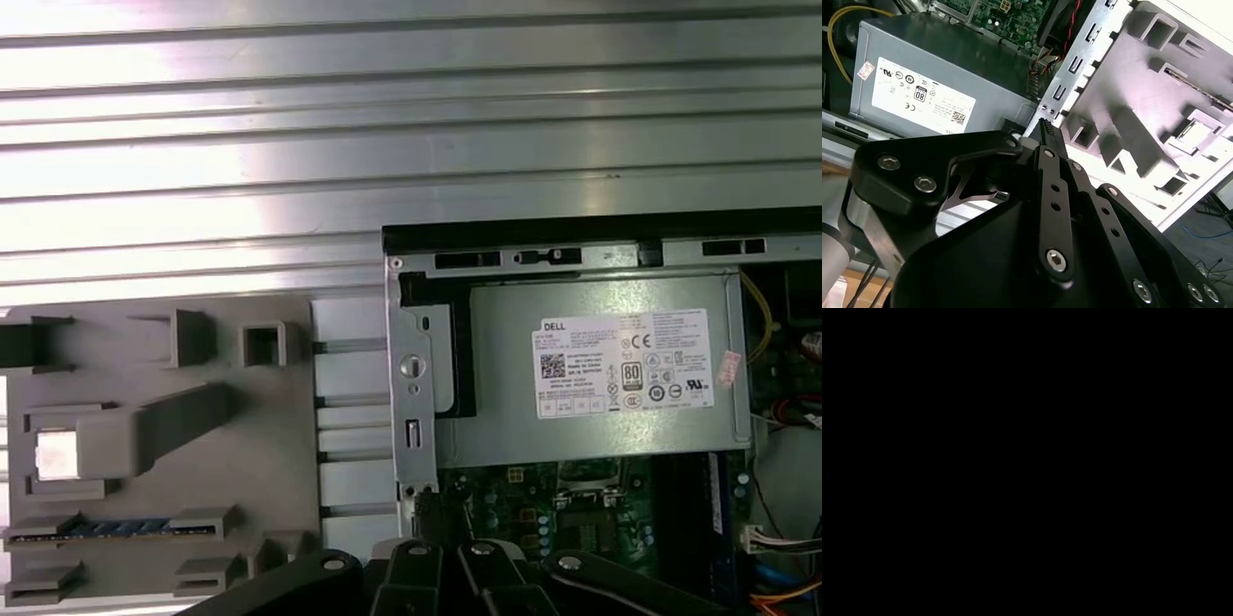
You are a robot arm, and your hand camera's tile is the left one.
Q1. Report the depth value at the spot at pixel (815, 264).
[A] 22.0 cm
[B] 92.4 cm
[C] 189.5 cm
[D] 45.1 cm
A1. [A] 22.0 cm

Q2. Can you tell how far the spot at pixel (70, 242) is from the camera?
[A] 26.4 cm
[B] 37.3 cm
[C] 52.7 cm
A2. [B] 37.3 cm

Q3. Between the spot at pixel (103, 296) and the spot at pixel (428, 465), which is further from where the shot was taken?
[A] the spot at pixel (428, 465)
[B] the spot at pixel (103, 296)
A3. [B] the spot at pixel (103, 296)

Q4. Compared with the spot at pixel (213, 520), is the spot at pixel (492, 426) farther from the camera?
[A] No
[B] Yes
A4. [A] No

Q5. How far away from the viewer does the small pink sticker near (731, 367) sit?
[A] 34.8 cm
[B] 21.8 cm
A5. [B] 21.8 cm

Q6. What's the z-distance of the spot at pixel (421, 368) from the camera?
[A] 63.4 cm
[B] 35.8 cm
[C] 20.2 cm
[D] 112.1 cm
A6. [C] 20.2 cm

